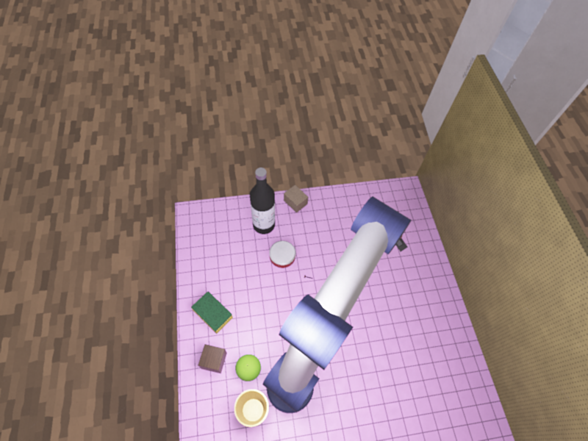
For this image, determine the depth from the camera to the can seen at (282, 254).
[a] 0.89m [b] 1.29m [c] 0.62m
[b]
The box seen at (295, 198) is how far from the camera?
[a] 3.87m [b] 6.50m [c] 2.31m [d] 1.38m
[d]
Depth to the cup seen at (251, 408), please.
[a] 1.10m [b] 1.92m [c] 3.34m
[a]
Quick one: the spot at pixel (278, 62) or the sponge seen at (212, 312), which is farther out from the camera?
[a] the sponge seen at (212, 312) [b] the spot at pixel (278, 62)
[b]
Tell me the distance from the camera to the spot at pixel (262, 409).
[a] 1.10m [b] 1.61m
[a]
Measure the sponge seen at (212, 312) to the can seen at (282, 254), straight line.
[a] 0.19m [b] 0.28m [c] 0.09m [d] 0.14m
[b]
